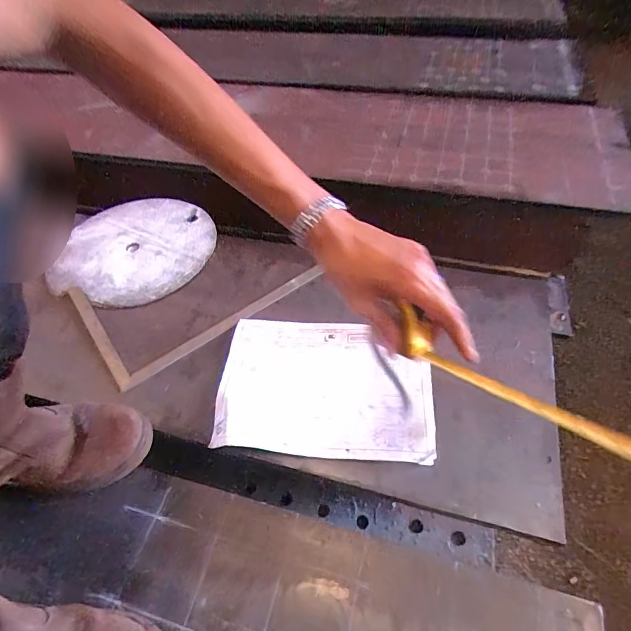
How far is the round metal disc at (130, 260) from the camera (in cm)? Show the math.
Edge pixels: (46, 283), (215, 226)
Physical span ~ 35.3 cm
Span in pixels = sqrt((215 - 46)**2 + (283 - 226)**2) = 178 px
Focal length ~ 410 px
Distance = focal length * physical span / span in pixels = 410 * 35.3 / 178 = 81.3 cm
